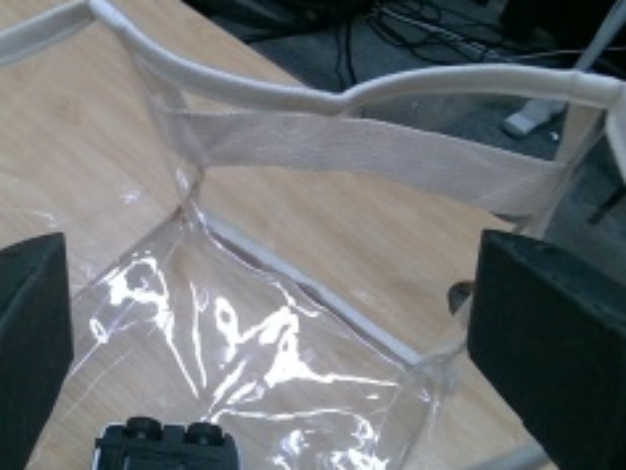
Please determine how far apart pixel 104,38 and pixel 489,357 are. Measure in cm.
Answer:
~46cm
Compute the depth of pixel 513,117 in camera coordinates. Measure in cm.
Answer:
Around 161cm.
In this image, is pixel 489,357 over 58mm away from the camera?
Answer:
Yes.
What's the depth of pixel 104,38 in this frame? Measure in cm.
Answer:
46cm or so.
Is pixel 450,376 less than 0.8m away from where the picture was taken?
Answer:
Yes.
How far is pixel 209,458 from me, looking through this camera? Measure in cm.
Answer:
24cm, roughly.
